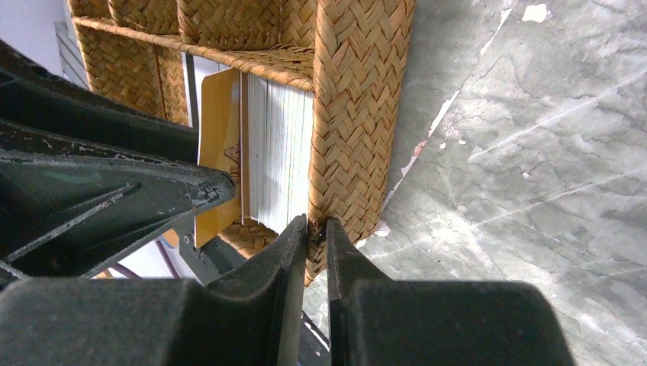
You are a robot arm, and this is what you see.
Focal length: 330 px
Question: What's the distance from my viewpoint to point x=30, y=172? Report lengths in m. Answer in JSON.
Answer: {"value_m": 0.112}

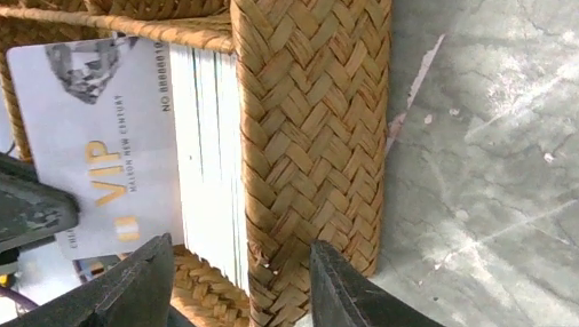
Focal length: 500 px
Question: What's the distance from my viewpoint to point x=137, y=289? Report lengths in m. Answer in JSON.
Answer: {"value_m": 0.102}

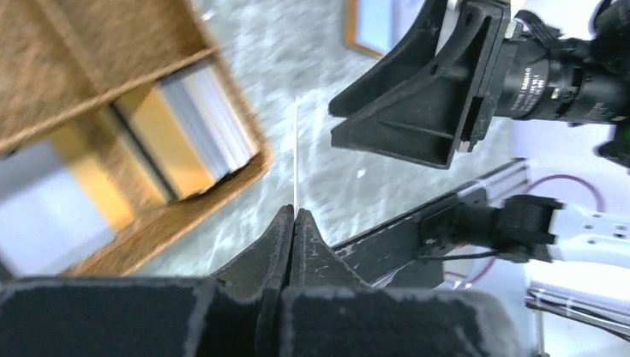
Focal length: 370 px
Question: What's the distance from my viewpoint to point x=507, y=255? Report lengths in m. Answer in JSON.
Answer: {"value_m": 0.505}

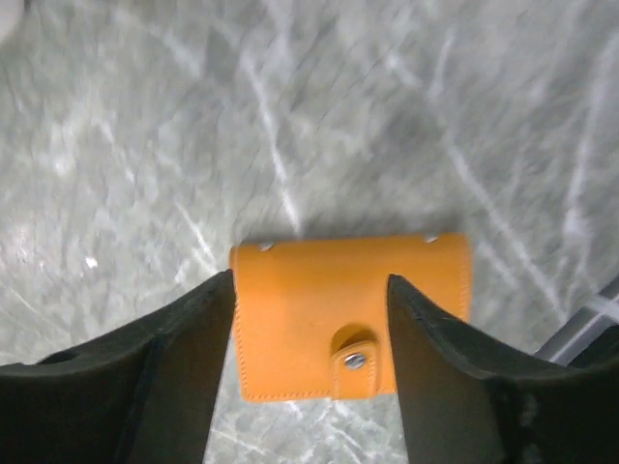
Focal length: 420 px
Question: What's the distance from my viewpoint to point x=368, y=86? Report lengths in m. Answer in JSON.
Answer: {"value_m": 0.174}

